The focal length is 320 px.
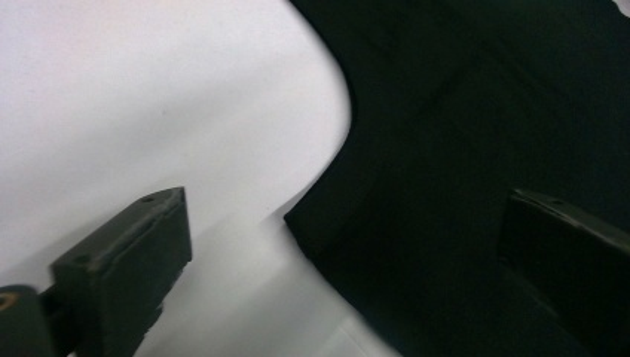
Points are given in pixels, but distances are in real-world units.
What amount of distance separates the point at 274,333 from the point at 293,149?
0.070m

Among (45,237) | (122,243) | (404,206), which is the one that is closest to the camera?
(122,243)

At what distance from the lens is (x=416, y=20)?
0.191m

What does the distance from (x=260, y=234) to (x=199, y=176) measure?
32mm

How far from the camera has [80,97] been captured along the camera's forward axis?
12.0cm

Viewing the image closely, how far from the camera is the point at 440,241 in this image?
0.441 feet

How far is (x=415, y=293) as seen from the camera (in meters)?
0.123

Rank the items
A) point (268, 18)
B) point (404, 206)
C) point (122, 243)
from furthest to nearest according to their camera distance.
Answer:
point (268, 18), point (404, 206), point (122, 243)

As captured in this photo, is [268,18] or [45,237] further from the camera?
[268,18]

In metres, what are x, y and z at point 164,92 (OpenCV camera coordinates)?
(-0.061, -0.035, 0.130)

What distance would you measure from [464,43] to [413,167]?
0.337ft

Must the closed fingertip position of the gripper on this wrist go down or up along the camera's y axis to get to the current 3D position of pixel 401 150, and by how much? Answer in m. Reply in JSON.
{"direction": "up", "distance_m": 0.020}

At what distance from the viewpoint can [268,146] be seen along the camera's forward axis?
133 mm

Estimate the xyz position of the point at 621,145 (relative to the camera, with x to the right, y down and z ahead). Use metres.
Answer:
(0.191, -0.021, 0.200)

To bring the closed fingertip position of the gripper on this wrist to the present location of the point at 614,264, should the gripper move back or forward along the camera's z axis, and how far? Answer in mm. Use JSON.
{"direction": "back", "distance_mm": 51}

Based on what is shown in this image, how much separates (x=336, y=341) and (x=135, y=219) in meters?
0.078

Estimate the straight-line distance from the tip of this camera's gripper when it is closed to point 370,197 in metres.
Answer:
0.023

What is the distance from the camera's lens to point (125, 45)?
13.4cm

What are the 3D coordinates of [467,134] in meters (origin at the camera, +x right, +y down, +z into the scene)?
(0.078, -0.023, 0.164)

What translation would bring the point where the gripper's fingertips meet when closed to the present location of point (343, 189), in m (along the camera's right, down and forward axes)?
(0.002, -0.003, 0.017)

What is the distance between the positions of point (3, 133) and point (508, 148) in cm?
21.6

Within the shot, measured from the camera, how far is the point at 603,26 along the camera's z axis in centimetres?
25.7

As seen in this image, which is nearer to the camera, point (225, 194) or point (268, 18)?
point (225, 194)

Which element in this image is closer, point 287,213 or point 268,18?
point 287,213

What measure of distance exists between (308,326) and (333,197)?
48 mm

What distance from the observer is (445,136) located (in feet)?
0.521

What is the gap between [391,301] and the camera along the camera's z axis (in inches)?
4.69
